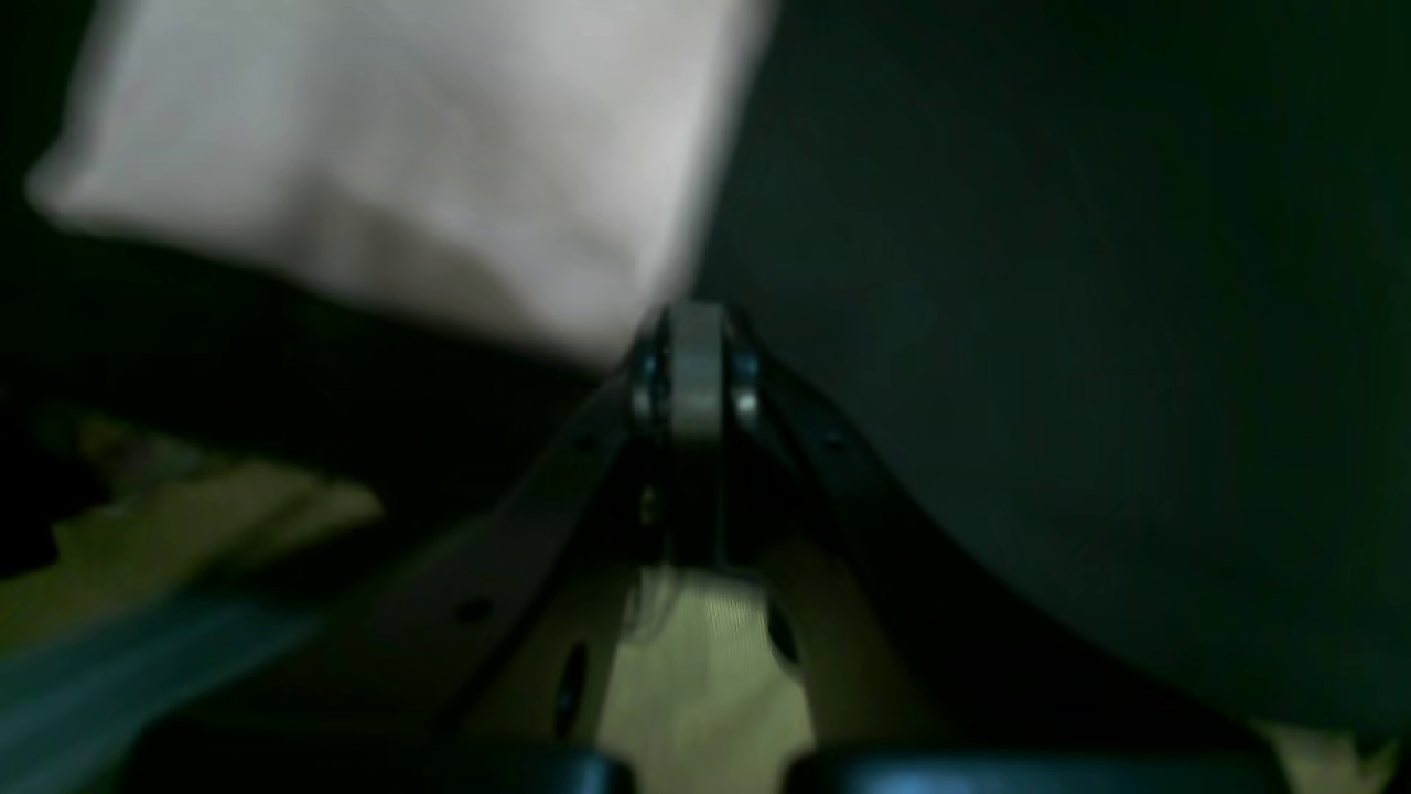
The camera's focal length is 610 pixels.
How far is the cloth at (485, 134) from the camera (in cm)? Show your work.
Actual span: about 19.7 cm
Edge pixels: (90, 32), (708, 192)
Apparent span = sqrt((708 - 90)^2 + (192 - 32)^2) = 638 px
Distance = focal length * actual span / apparent span = 610 * 19.7 / 638 = 18.8 cm
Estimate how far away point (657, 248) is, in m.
0.180
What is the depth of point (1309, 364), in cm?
17.2
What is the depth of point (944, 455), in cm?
18.4
